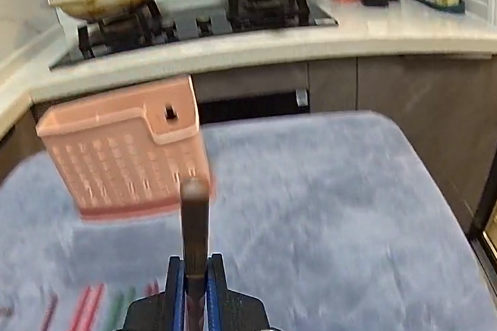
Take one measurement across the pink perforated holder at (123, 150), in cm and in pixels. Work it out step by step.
Physical span ≈ 16.2 cm
Opposite edges: (111, 91), (138, 216)
Span in pixels = √((138 − 111)² + (216 − 91)²) = 128 px
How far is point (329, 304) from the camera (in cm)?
31.0
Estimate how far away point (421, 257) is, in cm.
32.3
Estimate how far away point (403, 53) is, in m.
0.726
